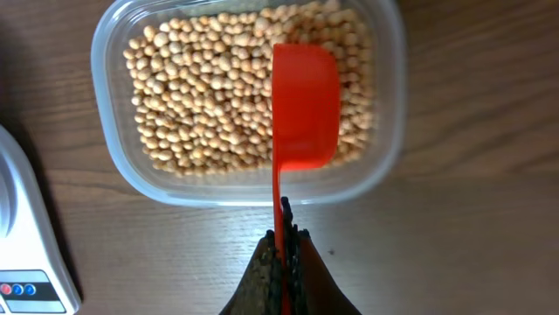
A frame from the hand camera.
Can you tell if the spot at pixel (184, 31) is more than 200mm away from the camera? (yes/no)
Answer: no
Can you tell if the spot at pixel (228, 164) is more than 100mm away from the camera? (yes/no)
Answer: yes
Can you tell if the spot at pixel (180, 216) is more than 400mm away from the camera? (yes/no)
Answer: no
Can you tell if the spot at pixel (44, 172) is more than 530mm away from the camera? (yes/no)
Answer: no
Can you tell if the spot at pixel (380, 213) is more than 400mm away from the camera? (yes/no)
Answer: no
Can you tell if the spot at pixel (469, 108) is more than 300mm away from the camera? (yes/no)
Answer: no
